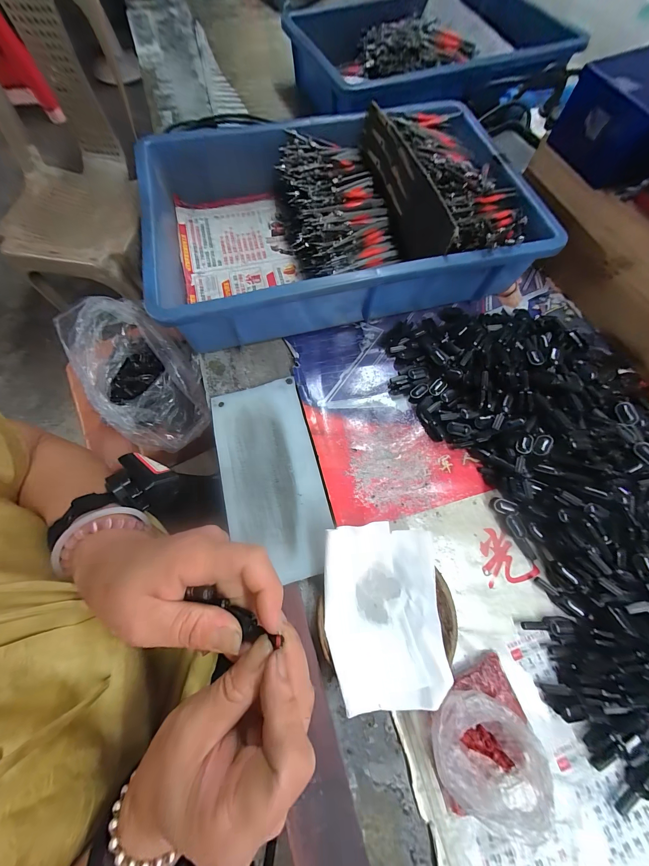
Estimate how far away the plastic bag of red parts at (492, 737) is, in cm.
20.7
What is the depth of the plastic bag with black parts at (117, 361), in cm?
42.9
